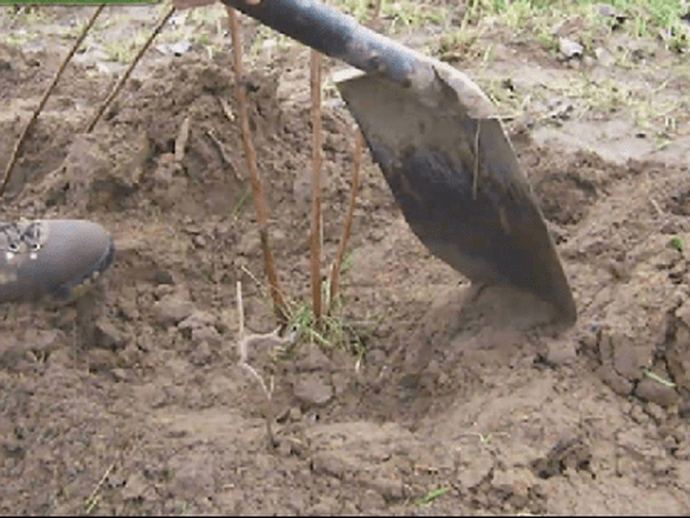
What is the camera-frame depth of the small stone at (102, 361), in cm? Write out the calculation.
Opposite edges: (86, 359), (116, 359)
Physical size across the line of sight ≈ 6.6 cm
Apparent size = 116 - 86 = 30 px
Focal length ≈ 1040 px
Depth = focal length · physical size / apparent size = 1040 · 6.6 / 30 = 228.8 cm
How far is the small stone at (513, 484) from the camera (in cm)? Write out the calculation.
Opposite edges: (490, 480), (534, 483)
Physical size across the line of sight ≈ 7.7 cm
Apparent size = √((534 - 490)² + (483 - 480)²) = 44 px
Depth = focal length · physical size / apparent size = 1040 · 7.7 / 44 = 182.0 cm
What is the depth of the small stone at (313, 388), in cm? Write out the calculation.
Opposite edges: (292, 390), (333, 390)
Physical size across the line of sight ≈ 8.8 cm
Apparent size = 333 - 292 = 41 px
Depth = focal length · physical size / apparent size = 1040 · 8.8 / 41 = 223.2 cm
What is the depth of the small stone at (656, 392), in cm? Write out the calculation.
Opposite edges: (636, 385), (677, 400)
Physical size across the line of sight ≈ 8.5 cm
Apparent size = √((677 - 636)² + (400 - 385)²) = 44 px
Depth = focal length · physical size / apparent size = 1040 · 8.5 / 44 = 200.9 cm
